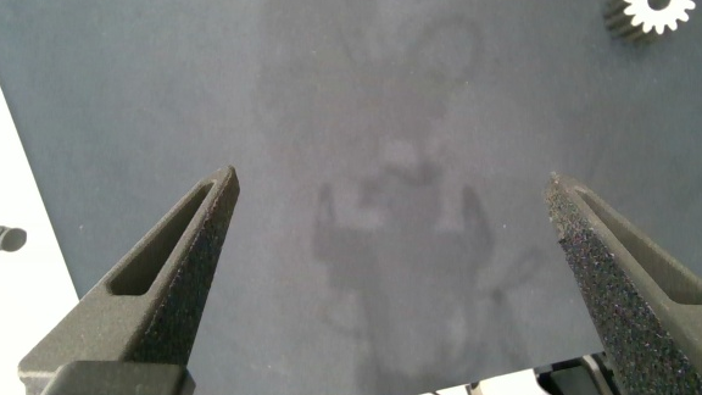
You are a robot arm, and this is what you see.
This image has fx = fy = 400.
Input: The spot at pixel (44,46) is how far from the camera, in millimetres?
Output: Roughly 315 millimetres
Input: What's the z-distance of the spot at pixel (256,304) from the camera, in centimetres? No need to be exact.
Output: Roughly 32 centimetres
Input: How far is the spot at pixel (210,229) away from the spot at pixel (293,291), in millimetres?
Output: Roughly 224 millimetres
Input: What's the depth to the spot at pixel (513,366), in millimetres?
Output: Roughly 302 millimetres
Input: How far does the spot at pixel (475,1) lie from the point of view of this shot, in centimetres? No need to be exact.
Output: Roughly 28 centimetres
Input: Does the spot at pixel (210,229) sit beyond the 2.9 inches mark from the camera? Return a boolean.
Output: True
